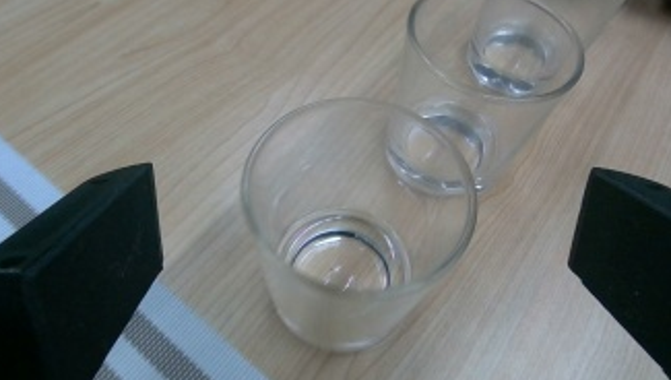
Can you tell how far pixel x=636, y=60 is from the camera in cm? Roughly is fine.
31 centimeters
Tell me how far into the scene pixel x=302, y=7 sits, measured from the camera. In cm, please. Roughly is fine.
32 centimeters
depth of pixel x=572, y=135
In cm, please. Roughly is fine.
27 centimeters
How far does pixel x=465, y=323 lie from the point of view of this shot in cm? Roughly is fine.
21 centimeters
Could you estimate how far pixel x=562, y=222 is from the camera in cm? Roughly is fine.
24 centimeters
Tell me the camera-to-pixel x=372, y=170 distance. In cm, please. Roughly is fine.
19 centimeters
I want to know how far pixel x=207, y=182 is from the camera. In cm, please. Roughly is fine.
23 centimeters
